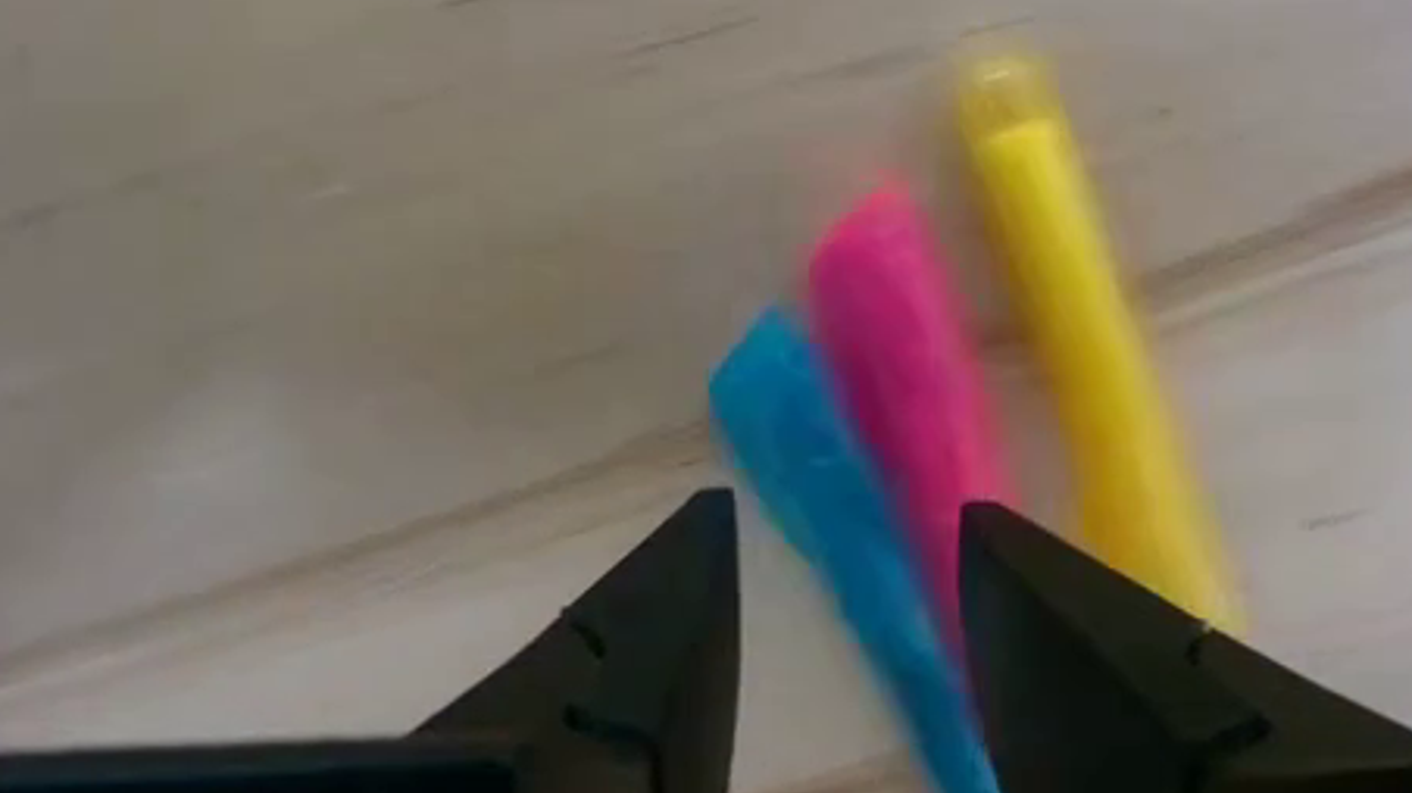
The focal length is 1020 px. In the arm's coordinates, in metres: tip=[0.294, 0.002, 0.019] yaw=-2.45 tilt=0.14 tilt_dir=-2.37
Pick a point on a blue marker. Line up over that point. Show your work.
Blue marker: pixel (776, 407)
Spot straight below the gripper: (837, 488)
Gap right in the image ≈ -0.007 m
Gap up in the image ≈ 0.010 m
Image right, in the arm's axes = (cos(yaw), sin(yaw)) = (cos(-2.45), sin(-2.45)) = (-0.770, -0.638)
Image up, in the arm's axes = (-sin(yaw), cos(yaw)) = (0.638, -0.770)
Move = gap right × image right + gap up × image up = -0.007 × (-0.770, -0.638) + 0.010 × (0.638, -0.770) = (0.012, -0.003) m
Target = tip + move = (0.294, 0.002) + (0.012, -0.003) = (0.306, -0.001) m
Distance to move = √(0.012² + (-0.003)²) = 0.012 m
Already lined up (within 0.02 m)? 0.012 < 0.02, so yes
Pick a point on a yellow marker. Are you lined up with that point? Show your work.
Yellow marker: pixel (1144, 516)
Spot straight below the gripper: (837, 488)
Gap right in the image ≈ 0.037 m
Gap up in the image ≈ -0.005 m
Image right, in the arm's axes = (cos(yaw), sin(yaw)) = (cos(-2.45), sin(-2.45)) = (-0.770, -0.638)
Image up, in the arm's axes = (-sin(yaw), cos(yaw)) = (0.638, -0.770)
Move = gap right × image right + gap up × image up = 0.037 × (-0.770, -0.638) + (-0.005) × (0.638, -0.770) = (-0.032, -0.020) m
Target = tip + move = (0.294, 0.002) + (-0.032, -0.020) = (0.262, -0.018) m
Distance to move = √((-0.032)² + (-0.020)²) = 0.038 m
Lined up (within 0.02 m)? 0.038 ≥ 0.02, so no
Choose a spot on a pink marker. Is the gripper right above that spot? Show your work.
Pink marker: pixel (879, 295)
Spot straight below the gripper: (837, 488)
Gap right in the image ≈ 0.004 m
Gap up in the image ≈ 0.024 m
Image right, in the arm's axes = (cos(yaw), sin(yaw)) = (cos(-2.45), sin(-2.45)) = (-0.770, -0.638)
Image up, in the arm's axes = (-sin(yaw), cos(yaw)) = (0.638, -0.770)
Move = gap right × image right + gap up × image up = 0.004 × (-0.770, -0.638) + 0.024 × (0.638, -0.770) = (0.012, -0.021) m
Target = tip + move = (0.294, 0.002) + (0.012, -0.021) = (0.306, -0.019) m
Distance to move = √(0.012² + (-0.021)²) = 0.024 m
Lined up (within 0.02 m)? 0.024 ≥ 0.02, so no
